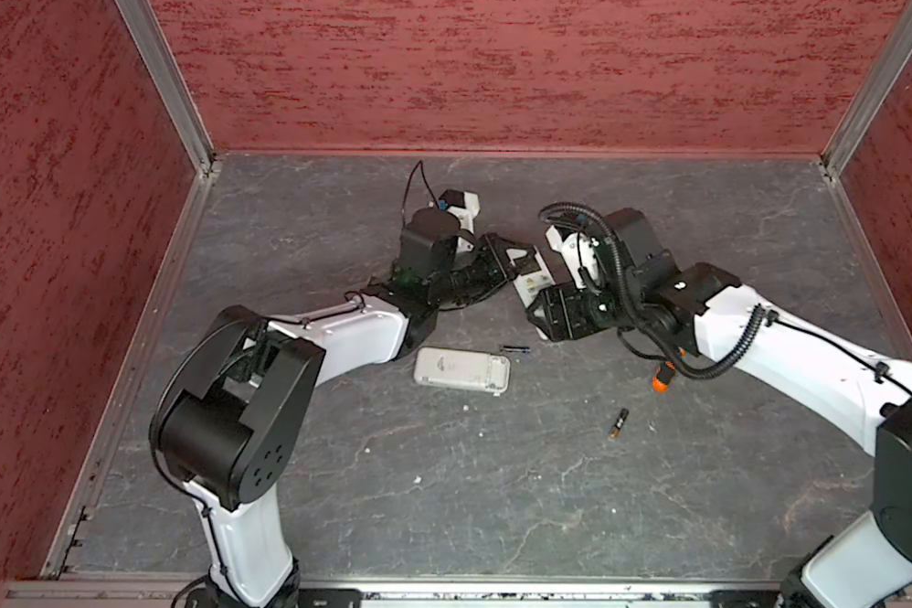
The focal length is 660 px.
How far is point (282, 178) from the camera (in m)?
1.206
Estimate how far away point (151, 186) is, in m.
1.104
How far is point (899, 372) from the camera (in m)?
0.489
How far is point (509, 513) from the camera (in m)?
0.837
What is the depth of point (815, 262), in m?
1.093
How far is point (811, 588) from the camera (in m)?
0.646
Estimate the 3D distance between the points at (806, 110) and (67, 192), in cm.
118.7
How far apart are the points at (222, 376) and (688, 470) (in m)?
0.619
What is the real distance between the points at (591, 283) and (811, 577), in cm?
35.9
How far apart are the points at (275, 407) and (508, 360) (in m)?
0.509
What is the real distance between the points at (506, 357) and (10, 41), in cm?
73.8
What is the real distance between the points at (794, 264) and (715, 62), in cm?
36.0
